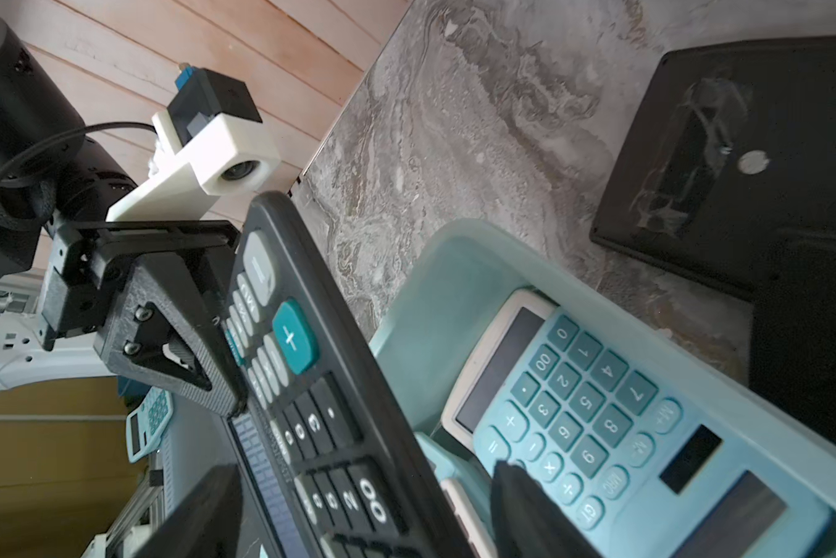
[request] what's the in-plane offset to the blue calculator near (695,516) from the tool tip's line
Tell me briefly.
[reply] Adjust 0.153 m right and 0.103 m down.
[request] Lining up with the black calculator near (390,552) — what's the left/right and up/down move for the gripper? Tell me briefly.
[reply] The move is 0.005 m right and 0.019 m down.
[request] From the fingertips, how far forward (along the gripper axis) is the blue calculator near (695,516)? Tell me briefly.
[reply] About 0.061 m, forward only.
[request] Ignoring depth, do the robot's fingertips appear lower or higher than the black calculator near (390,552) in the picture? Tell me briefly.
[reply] In the picture, the robot's fingertips appear higher than the black calculator near (390,552).
